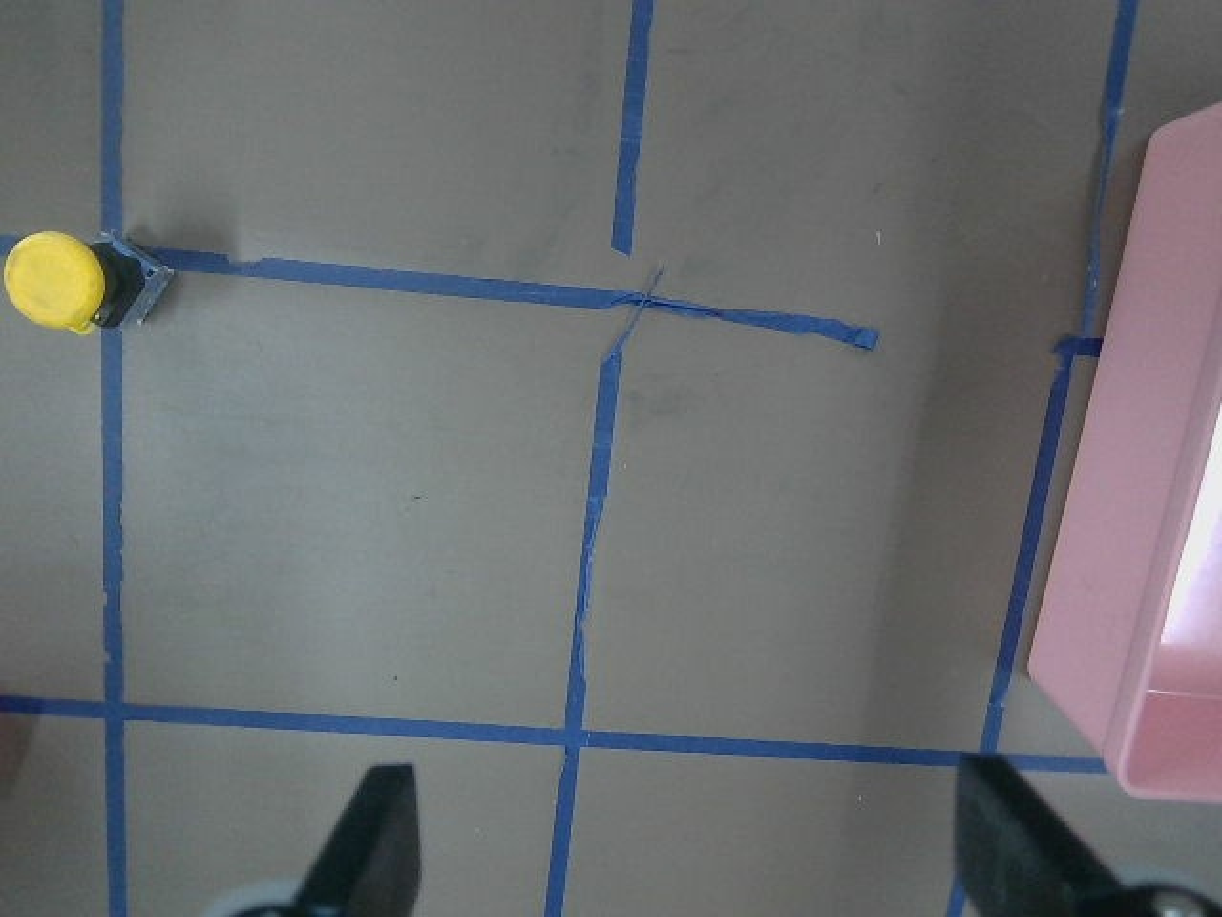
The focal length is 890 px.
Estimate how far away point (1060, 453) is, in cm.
47.1
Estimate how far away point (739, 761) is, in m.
0.497
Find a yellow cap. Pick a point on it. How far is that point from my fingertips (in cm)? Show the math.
Where the fingertips would meet: pixel (680, 781), depth ~ 16.0 cm
Yellow cap: pixel (52, 272), depth ~ 35.3 cm
Forward = object depth - fingertip depth = 35.3 - 16.0 = 19.3 cm
Right of the fingertips ~ -23.6 cm
Down from the fingertips ~ -13.4 cm
Straight-line distance = sqrt(forward**2 + right**2 + down**2) = sqrt(19.3**2 + (-23.6)**2 + (-13.4)**2) = 33.3 cm
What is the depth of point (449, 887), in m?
0.503
